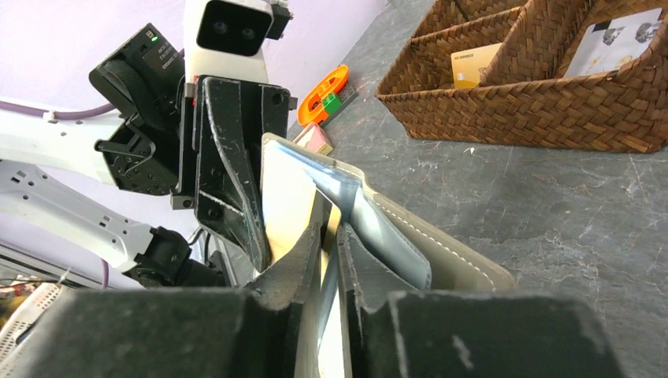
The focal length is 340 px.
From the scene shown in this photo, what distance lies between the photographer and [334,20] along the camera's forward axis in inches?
33.18

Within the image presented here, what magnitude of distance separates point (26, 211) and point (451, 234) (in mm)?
494

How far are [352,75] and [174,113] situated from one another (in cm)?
48.0

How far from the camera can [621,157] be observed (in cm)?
25.0

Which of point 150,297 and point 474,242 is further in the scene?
point 474,242

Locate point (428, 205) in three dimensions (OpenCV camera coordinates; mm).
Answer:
(100, 17, 357)

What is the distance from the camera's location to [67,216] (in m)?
0.434

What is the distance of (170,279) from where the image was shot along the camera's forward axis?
509 millimetres

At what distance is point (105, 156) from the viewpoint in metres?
0.317

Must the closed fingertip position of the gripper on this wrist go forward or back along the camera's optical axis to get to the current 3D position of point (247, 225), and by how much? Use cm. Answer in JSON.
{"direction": "forward", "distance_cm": 5.3}

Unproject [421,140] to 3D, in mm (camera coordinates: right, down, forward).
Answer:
(112, -62, 426)

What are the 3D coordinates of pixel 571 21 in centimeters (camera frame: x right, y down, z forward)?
(23.6, -16.6, 33.2)

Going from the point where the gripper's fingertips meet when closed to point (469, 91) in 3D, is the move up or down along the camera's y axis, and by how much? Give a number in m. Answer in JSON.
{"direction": "up", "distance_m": 0.101}

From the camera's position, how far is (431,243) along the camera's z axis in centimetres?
10.8

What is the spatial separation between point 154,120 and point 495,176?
1.021ft

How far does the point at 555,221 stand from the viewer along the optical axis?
257 millimetres

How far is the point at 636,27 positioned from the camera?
296 millimetres

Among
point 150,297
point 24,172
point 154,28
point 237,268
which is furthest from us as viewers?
point 237,268

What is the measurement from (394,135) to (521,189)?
21.3cm

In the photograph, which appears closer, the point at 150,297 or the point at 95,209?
the point at 150,297

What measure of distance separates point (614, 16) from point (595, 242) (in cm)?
23.7

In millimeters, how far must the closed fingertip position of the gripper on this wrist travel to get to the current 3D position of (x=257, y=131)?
109

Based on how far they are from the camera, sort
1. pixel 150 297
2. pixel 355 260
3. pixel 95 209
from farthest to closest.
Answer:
pixel 95 209
pixel 355 260
pixel 150 297

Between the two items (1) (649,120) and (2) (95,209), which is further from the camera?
(2) (95,209)

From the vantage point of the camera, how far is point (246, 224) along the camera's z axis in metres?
0.202

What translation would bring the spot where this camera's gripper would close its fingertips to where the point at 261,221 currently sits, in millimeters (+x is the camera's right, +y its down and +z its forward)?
(-39, 1, 47)

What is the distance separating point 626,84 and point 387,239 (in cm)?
20.1
